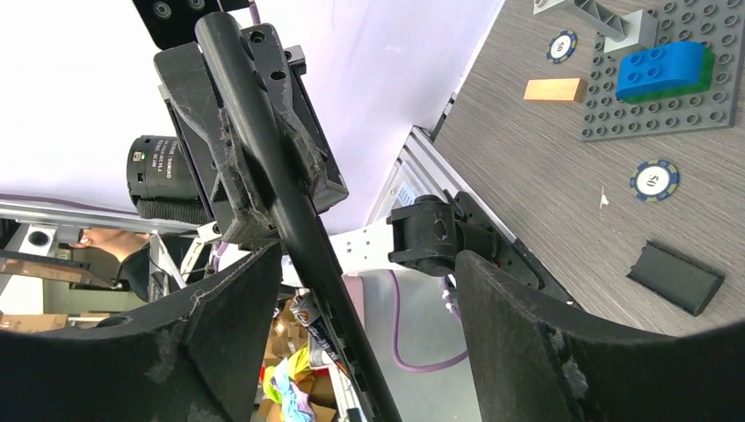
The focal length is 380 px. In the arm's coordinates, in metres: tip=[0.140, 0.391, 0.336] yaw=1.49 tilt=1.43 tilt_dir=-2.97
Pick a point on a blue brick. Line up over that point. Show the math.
Blue brick: at (663, 68)
Going straight down, the gripper lands at: (734, 311)
Offset right in the image ≈ 0.031 m, ignoring height (the point only appears left of the landing spot because of the viewpoint)
Offset up in the image ≈ 0.191 m
Image right, in the arm's axes = (cos(yaw), sin(yaw)) = (cos(1.49), sin(1.49)) = (0.081, 0.997)
Image up, in the arm's axes = (-sin(yaw), cos(yaw)) = (-0.997, 0.081)
Move = offset right × image right + offset up × image up = 0.031 × (0.081, 0.997) + 0.191 × (-0.997, 0.081) = (-0.188, 0.046) m
New position = tip + move = (0.140, 0.391) + (-0.188, 0.046) = (-0.048, 0.437) m
Distance to move = √((-0.188)² + 0.046²) = 0.194 m
Lined up to begin with (within 0.02 m)? 0.194 ≥ 0.02, so no
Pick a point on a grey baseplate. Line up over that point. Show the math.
Grey baseplate: at (707, 22)
Going straight down, the gripper lands at: (734, 311)
Offset right in the image ≈ 0.058 m, ignoring height (the point only appears left of the landing spot because of the viewpoint)
Offset up in the image ≈ 0.233 m
Image right, in the arm's axes = (cos(yaw), sin(yaw)) = (cos(1.49), sin(1.49)) = (0.081, 0.997)
Image up, in the arm's axes = (-sin(yaw), cos(yaw)) = (-0.997, 0.081)
Move = offset right × image right + offset up × image up = 0.058 × (0.081, 0.997) + 0.233 × (-0.997, 0.081) = (-0.228, 0.077) m
New position = tip + move = (0.140, 0.391) + (-0.228, 0.077) = (-0.088, 0.468) m
Distance to move = √((-0.228)² + 0.077²) = 0.241 m
Lined up to begin with (within 0.02 m)? 0.241 ≥ 0.02, so no
